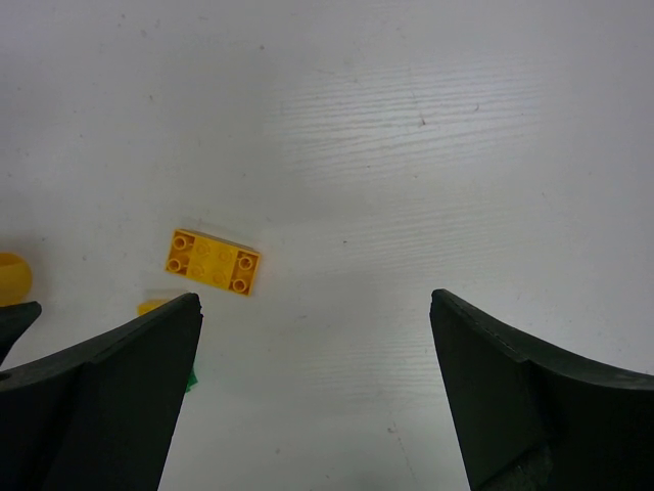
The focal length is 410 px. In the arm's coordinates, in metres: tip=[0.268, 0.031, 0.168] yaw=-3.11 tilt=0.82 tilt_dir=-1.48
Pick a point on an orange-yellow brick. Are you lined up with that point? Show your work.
Orange-yellow brick: at (207, 260)
Where the gripper would land if lowered straight down: (335, 263)
Error right in the picture ≈ -0.087 m
Error up in the picture ≈ 0.005 m
Picture right, in the arm's axes = (cos(yaw), sin(yaw)) = (cos(-3.11), sin(-3.11)) = (-1.000, -0.032)
Picture up, in the arm's axes = (-sin(yaw), cos(yaw)) = (0.032, -1.000)
Move = error right · picture right + error up · picture up = -0.087 · (-1.000, -0.032) + 0.005 · (0.032, -1.000) = (0.087, -0.002) m
Goal = tip + move = (0.268, 0.031) + (0.087, -0.002) = (0.355, 0.029) m
Distance to move = √(0.087² + (-0.002)²) = 0.087 m
Lined up (within 0.02 m)? 0.087 ≥ 0.02, so no
